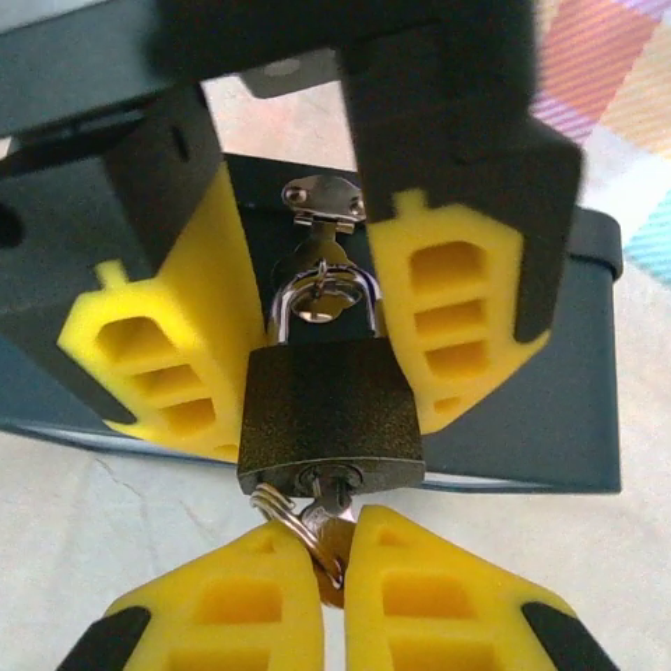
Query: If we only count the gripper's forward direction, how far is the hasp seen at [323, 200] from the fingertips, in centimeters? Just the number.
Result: 7.5
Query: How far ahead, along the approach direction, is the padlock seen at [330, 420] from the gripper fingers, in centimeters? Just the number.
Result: 0.9
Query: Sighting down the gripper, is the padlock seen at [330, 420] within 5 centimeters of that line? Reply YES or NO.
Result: YES.
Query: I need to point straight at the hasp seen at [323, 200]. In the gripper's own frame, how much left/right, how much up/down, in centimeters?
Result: left: 0.2, then up: 4.1
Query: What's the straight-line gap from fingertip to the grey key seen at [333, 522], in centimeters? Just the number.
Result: 1.0
